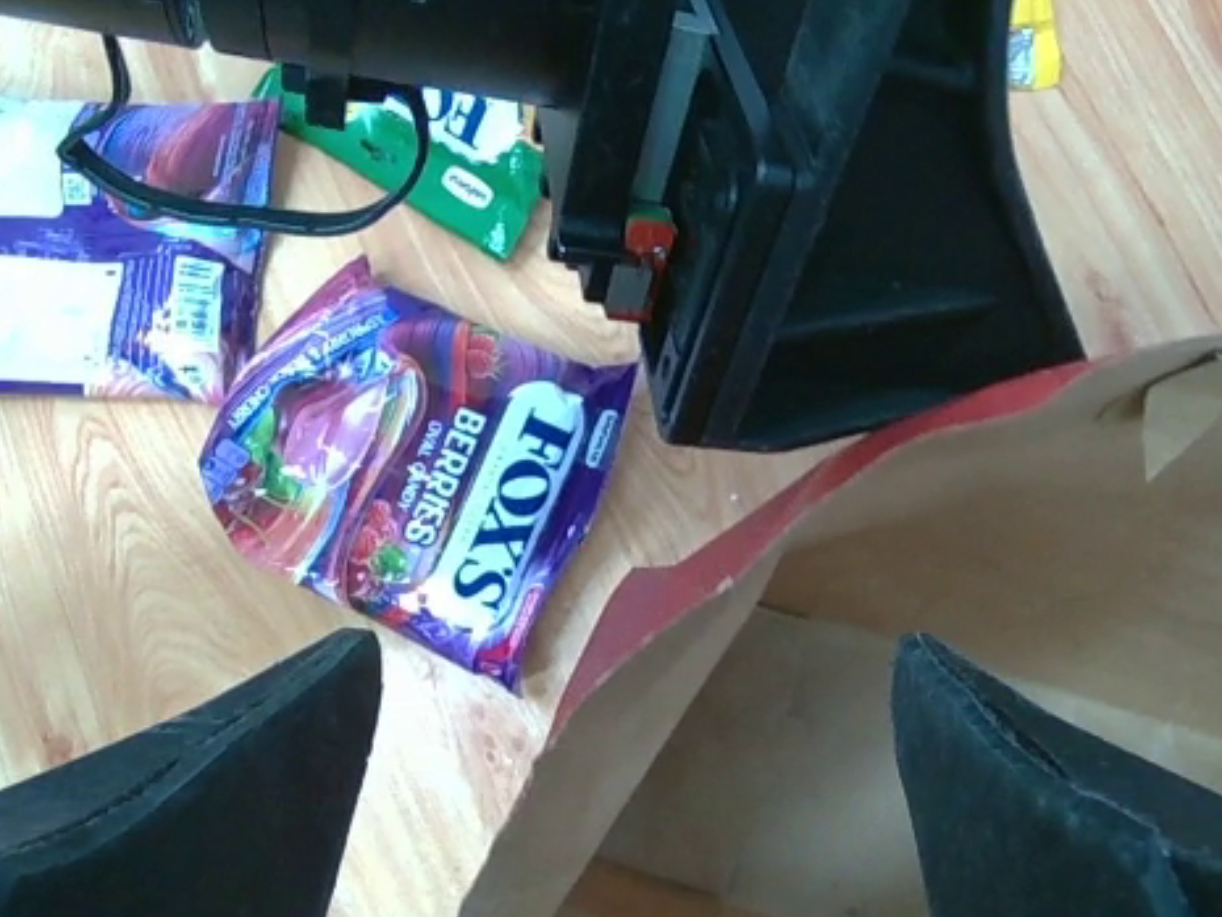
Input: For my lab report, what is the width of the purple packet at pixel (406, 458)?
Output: About 0.146 meters.
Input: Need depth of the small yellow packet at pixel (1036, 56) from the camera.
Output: About 0.432 meters.
